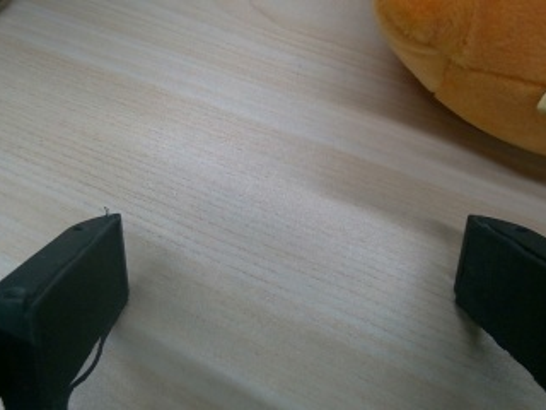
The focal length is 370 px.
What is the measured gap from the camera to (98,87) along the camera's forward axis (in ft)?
0.438

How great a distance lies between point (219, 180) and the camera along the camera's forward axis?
0.117 m

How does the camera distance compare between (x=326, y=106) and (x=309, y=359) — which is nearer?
(x=309, y=359)

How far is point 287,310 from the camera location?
3.91 inches

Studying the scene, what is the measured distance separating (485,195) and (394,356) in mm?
59

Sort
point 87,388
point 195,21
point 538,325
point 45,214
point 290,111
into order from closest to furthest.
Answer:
point 538,325, point 87,388, point 45,214, point 290,111, point 195,21

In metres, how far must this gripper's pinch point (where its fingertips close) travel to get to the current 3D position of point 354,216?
0.021

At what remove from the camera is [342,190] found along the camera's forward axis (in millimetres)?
117

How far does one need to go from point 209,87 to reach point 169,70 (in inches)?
0.70

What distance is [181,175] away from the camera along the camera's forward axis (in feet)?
0.385

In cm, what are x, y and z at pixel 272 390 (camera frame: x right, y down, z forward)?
(0.0, 4.5, 9.0)

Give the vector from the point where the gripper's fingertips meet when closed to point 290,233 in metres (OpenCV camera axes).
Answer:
(0.001, 0.002, -0.003)

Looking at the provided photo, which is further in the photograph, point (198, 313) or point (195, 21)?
point (195, 21)

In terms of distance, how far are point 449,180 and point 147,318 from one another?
3.93 inches

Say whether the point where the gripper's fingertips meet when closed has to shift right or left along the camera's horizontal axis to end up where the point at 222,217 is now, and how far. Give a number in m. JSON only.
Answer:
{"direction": "left", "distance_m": 0.019}

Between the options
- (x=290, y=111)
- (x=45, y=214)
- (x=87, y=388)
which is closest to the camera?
(x=87, y=388)

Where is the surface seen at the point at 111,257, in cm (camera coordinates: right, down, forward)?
(-3.4, 1.1, 7.6)

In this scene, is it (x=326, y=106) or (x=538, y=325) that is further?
(x=326, y=106)

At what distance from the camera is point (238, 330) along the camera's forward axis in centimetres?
9.6

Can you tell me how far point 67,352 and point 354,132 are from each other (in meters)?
0.104

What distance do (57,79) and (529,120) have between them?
0.153 metres

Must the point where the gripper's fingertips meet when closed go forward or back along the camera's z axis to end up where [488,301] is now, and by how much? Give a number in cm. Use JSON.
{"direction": "back", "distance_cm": 3.3}

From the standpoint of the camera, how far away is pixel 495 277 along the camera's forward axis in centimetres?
7.7

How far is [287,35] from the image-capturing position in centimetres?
14.9

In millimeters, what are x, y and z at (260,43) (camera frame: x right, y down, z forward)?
(-5, -64, 147)

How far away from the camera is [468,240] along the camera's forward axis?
0.279 feet
